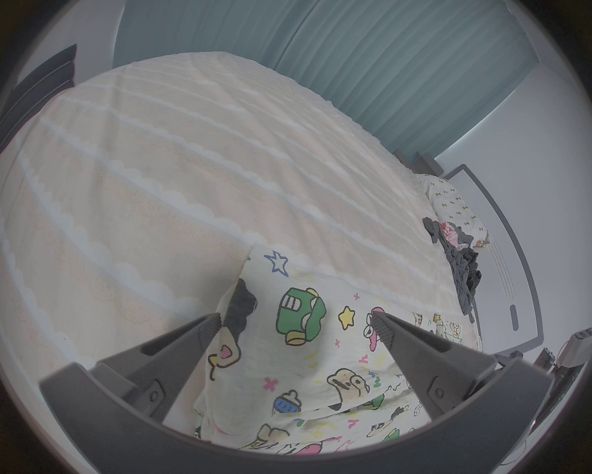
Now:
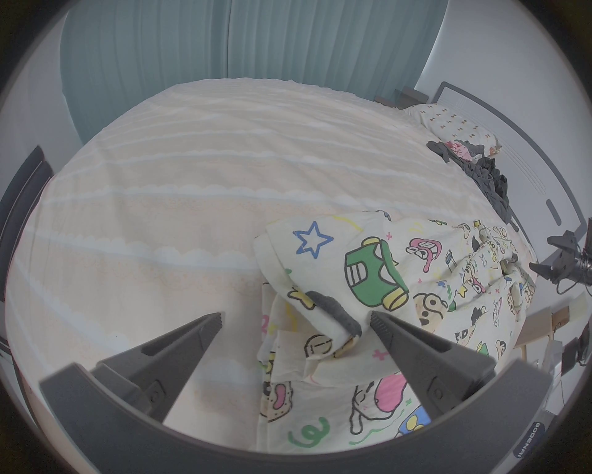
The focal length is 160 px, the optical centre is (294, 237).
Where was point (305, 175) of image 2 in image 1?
[300, 229]
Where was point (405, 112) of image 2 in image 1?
[416, 177]
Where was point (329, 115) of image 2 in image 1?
[349, 159]
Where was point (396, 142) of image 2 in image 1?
[398, 211]
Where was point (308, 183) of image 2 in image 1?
[299, 240]
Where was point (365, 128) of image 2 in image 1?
[375, 186]
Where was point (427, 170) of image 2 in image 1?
[413, 250]
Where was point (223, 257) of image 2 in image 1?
[185, 303]
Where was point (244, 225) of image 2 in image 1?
[217, 272]
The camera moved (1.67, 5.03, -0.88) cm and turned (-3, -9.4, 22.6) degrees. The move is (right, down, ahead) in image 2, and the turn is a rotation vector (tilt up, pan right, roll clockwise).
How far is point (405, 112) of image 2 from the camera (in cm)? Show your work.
Same point in image 1: (416, 177)
Lens distortion: too large to triangulate
Depth by eye ≈ 85.3 cm
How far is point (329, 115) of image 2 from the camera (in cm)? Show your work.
Same point in image 1: (349, 159)
Lens distortion: too large to triangulate
Depth by eye ≈ 36.2 cm
